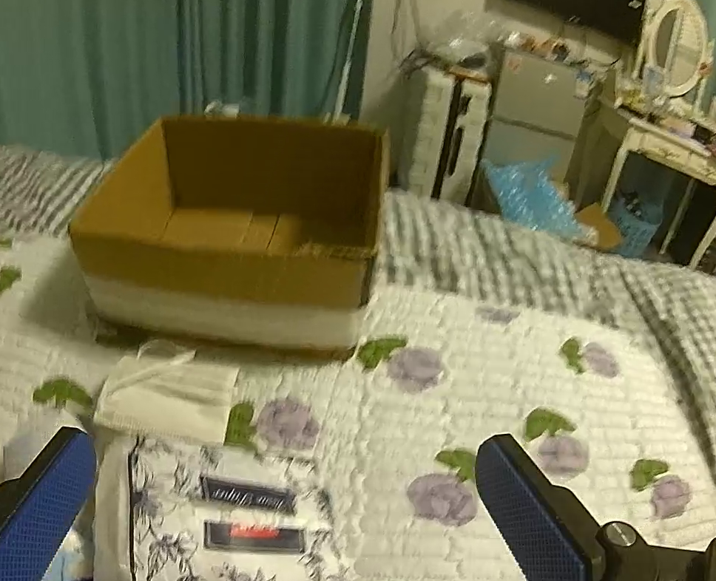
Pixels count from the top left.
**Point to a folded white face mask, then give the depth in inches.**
column 167, row 397, 10 inches

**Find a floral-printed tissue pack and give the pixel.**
column 223, row 526

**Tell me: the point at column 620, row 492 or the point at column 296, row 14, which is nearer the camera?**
I'd say the point at column 620, row 492.

